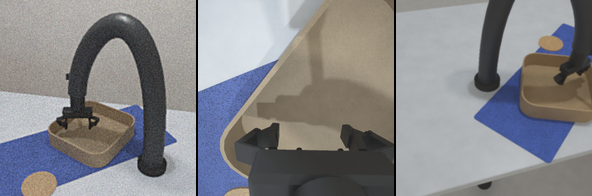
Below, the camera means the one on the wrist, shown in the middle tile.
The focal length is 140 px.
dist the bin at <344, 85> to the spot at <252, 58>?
12.1 cm
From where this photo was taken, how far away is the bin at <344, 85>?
17.8 cm
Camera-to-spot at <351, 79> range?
17.6 cm
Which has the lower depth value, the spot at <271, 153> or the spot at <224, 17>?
the spot at <271, 153>
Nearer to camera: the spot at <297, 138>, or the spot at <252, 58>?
the spot at <252, 58>
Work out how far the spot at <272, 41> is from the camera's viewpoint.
16.3 cm
